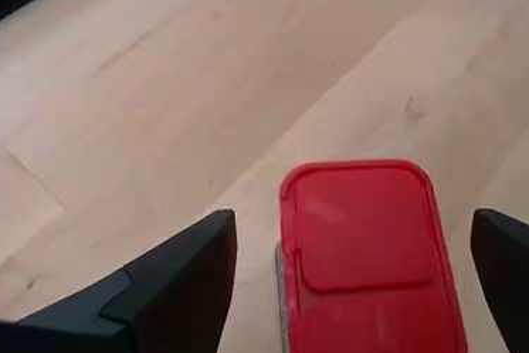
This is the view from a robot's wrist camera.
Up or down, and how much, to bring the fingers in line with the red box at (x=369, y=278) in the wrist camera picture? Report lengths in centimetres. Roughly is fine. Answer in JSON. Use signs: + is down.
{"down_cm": 2}
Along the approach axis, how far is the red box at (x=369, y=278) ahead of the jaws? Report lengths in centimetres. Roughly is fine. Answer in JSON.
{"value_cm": 1}
